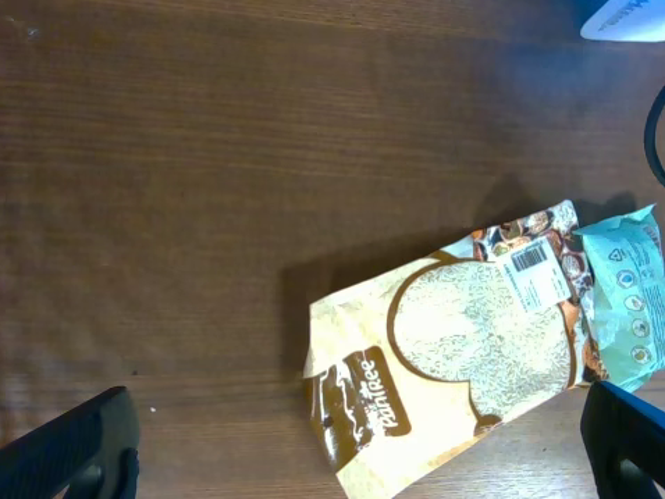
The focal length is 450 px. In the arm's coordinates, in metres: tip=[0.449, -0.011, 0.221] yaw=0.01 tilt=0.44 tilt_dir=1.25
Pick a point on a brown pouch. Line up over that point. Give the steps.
Brown pouch: at (458, 345)
Going straight down, the gripper lands at: (312, 284)
Gap right in the image ≈ 0.105 m
Gap up in the image ≈ -0.044 m
Image right, in the arm's axes = (cos(yaw), sin(yaw)) = (cos(0.01), sin(0.01)) = (1.000, 0.010)
Image up, in the arm's axes = (-sin(yaw), cos(yaw)) = (-0.010, 1.000)
Move = gap right · image right + gap up · image up = 0.105 · (1.000, 0.010) + (-0.044) · (-0.010, 1.000) = (0.105, -0.043) m
Goal = tip + move = (0.449, -0.011) + (0.105, -0.043) = (0.554, -0.054) m
Distance to move = √(0.105² + (-0.043)²) = 0.113 m
Lined up already (within 0.02 m)? 0.113 ≥ 0.02, so no
